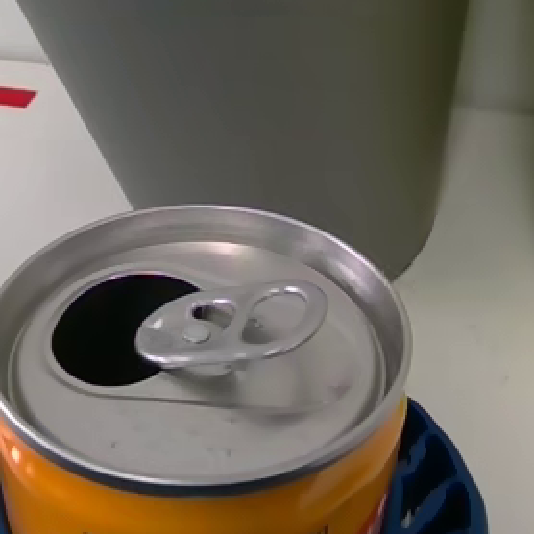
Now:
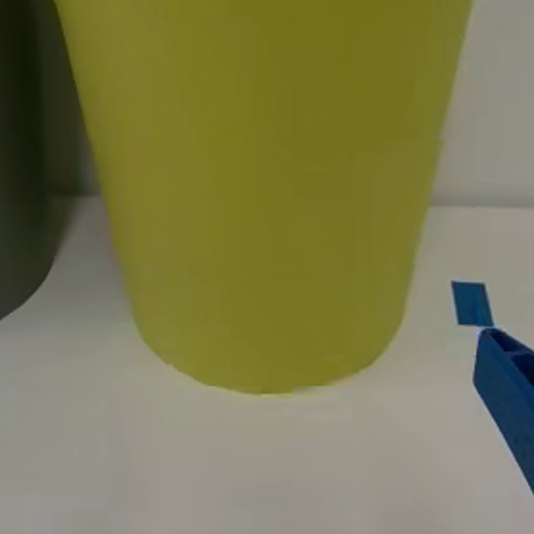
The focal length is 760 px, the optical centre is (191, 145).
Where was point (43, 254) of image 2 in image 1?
[436, 201]
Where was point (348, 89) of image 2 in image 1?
out of view
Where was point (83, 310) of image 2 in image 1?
[490, 279]
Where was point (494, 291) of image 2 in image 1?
out of view
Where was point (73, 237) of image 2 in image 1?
[458, 165]
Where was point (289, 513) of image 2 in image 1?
out of view
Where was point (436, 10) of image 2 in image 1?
out of view
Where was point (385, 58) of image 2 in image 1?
out of view
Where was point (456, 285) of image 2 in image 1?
out of view
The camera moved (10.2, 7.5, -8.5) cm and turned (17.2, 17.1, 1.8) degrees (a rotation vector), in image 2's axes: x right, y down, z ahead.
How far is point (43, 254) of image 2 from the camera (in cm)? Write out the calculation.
Match in image 1: (436, 201)
Lens distortion: small
Corrected for the turn = (436, 201) rotated by (-17.2, -17.1, -1.8) degrees = (213, 431)
Shift in y = 431 − 254 = 177 px
Pixels from centre = 431 − 145 = 286 px
Depth = (focal length × move down − pixels from centre × move ahead) / shift = (760 × 7.5 − 286 × (-8.5)) / 177 = (5700 − (-2431)) / 177 = 8131 / 177 = 45.9 cm
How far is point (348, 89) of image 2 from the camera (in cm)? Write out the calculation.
Match in image 1: out of view, so can't triangulate
Depth by eye ≈ 28.7 cm
